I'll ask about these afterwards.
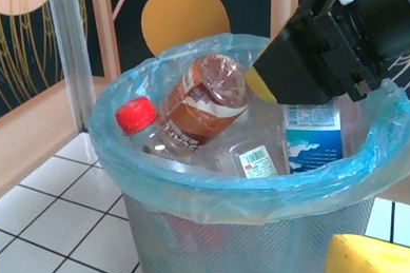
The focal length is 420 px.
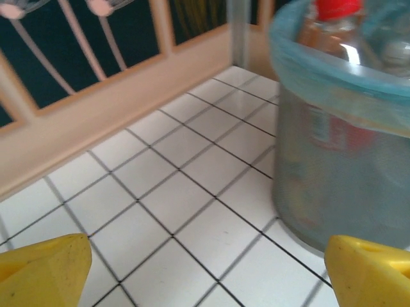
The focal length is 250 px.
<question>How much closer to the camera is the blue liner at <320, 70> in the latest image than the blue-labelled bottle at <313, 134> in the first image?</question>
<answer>127 millimeters</answer>
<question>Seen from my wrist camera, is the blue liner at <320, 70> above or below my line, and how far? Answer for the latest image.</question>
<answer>Up: 47 millimeters</answer>
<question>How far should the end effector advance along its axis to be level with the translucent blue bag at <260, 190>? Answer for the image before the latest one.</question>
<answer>Approximately 137 millimeters</answer>
